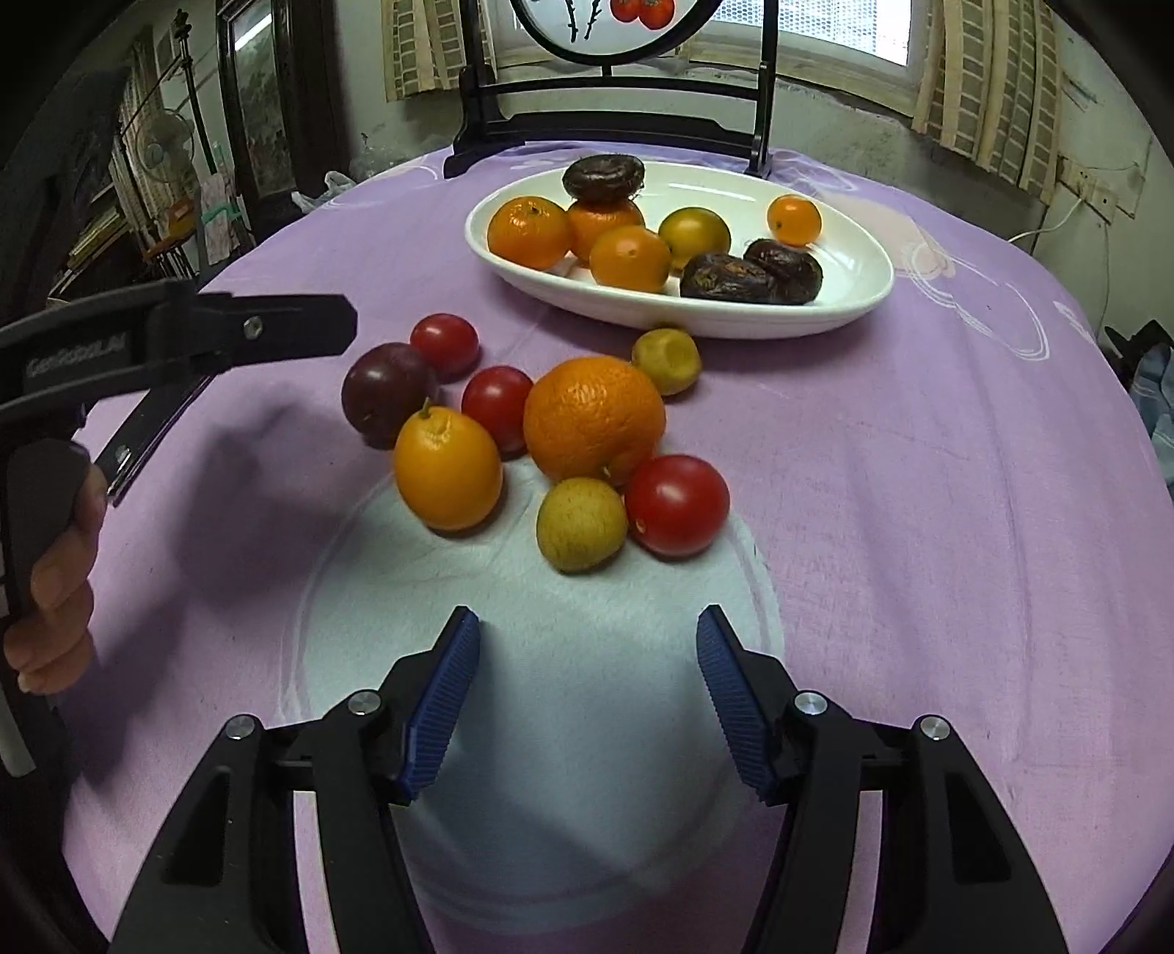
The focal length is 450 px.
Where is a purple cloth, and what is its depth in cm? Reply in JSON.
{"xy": [947, 488], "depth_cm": 14.5}
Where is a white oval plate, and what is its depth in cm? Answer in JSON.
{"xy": [858, 269], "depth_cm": 21.3}
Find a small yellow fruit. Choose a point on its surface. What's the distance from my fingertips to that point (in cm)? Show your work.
Where the fingertips would meet: pixel (593, 625), depth ≈ 12.9 cm
Small yellow fruit: pixel (580, 528), depth ≈ 12.0 cm
Forward = object depth - fingertip depth = 12.0 - 12.9 = -0.9 cm
Right of the fingertips ≈ -0.3 cm
Down from the fingertips ≈ -2.9 cm
Total distance = √(forward² + right² + down²) = √((-0.9)² + (-0.3)² + (-2.9)²) = 3.1 cm
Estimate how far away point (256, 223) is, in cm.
118.6
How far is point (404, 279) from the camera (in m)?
0.249
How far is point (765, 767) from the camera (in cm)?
6.5
